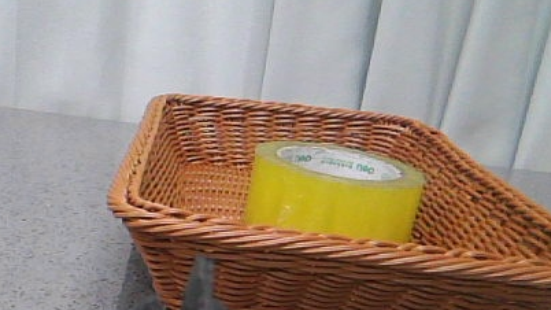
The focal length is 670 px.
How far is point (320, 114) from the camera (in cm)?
60.7
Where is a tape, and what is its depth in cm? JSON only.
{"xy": [333, 189], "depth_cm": 39.9}
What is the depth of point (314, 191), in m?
0.402
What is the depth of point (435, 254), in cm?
29.5
